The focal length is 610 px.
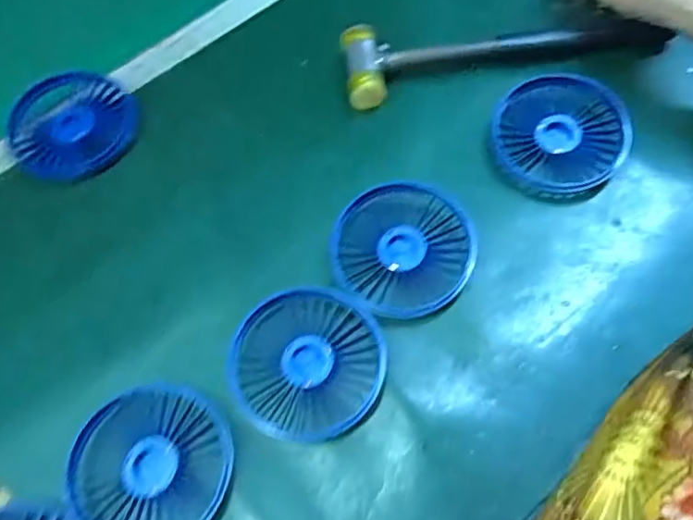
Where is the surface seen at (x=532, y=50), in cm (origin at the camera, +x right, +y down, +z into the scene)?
(13.4, -15.1, 43.3)

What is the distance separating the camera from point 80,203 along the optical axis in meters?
0.416

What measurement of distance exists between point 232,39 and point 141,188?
0.138 meters

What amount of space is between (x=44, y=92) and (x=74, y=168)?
0.254 feet

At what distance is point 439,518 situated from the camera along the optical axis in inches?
12.68

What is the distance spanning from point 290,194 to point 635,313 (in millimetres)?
236

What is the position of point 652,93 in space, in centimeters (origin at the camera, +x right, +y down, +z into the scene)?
(22.1, -12.0, 43.0)

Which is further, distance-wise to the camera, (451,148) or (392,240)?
(451,148)

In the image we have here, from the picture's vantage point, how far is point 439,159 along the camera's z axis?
0.430m

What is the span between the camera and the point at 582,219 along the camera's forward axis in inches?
15.40

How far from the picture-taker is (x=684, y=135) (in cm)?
41.7

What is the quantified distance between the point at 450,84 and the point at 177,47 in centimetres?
20.9

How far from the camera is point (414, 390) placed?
35.2 cm

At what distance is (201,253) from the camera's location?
1.337 ft

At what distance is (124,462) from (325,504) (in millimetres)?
113

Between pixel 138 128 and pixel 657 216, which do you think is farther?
pixel 138 128

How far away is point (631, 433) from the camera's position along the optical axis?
0.271 meters

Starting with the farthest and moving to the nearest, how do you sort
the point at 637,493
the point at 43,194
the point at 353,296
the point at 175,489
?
the point at 43,194 → the point at 353,296 → the point at 175,489 → the point at 637,493

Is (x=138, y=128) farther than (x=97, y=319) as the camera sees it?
Yes

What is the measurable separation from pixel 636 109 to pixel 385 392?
10.69 inches

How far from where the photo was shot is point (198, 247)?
1.342ft

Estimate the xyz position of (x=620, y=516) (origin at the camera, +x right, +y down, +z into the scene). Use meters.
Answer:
(0.114, 0.107, 0.248)

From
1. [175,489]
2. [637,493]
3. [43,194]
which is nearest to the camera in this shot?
[637,493]
